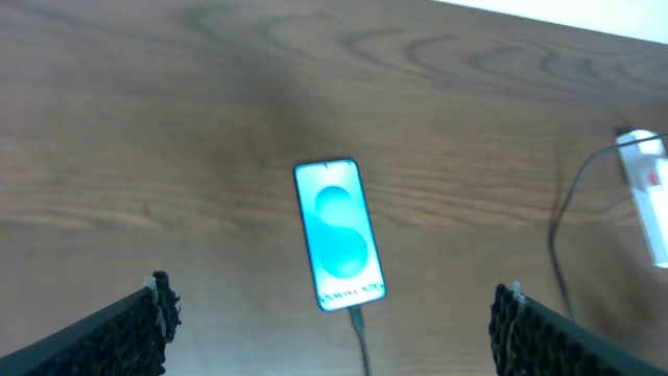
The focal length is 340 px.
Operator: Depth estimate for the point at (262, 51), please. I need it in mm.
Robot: 415 millimeters
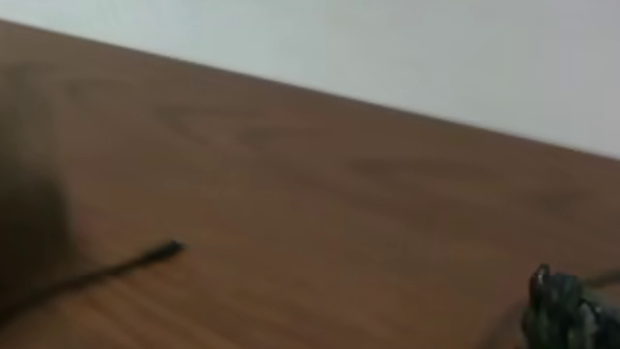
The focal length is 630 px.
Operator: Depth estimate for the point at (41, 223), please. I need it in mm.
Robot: 452 millimeters
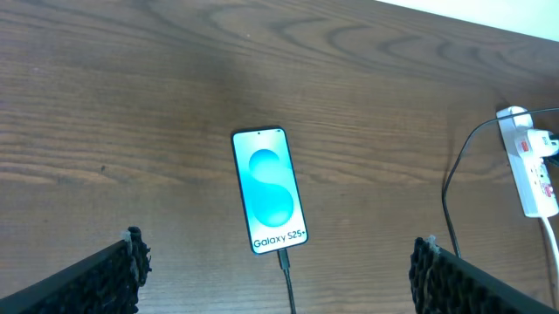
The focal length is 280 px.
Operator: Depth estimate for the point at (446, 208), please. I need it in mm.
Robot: 452 millimeters
